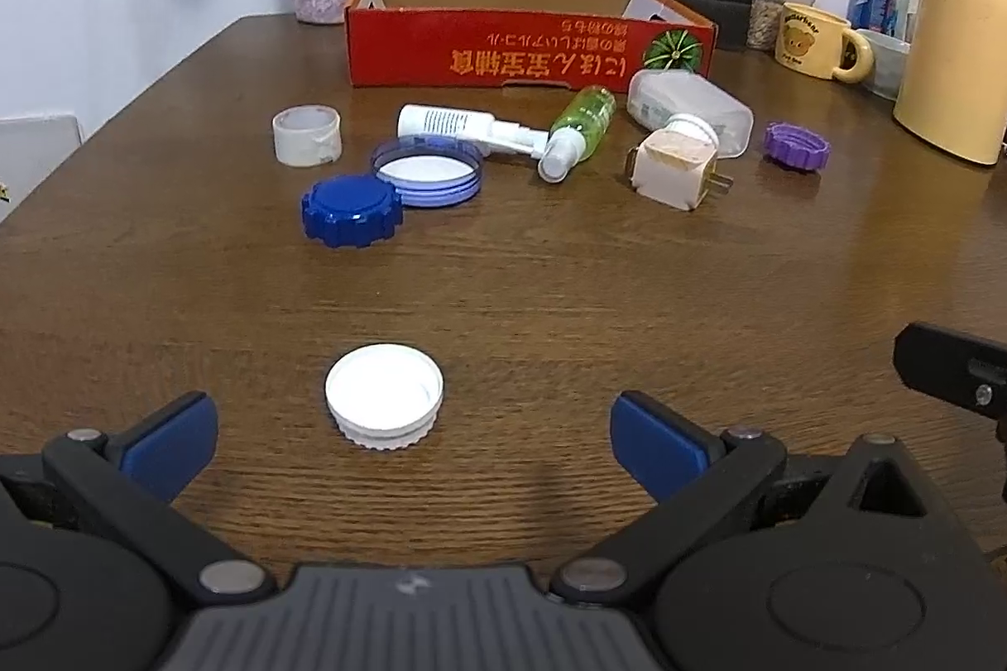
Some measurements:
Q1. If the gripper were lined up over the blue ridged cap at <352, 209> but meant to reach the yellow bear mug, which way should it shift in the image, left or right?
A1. right

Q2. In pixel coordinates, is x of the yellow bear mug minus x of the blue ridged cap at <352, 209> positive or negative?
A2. positive

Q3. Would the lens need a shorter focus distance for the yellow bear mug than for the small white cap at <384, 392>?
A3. no

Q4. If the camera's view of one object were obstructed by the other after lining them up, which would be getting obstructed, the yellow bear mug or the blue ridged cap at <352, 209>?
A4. the yellow bear mug

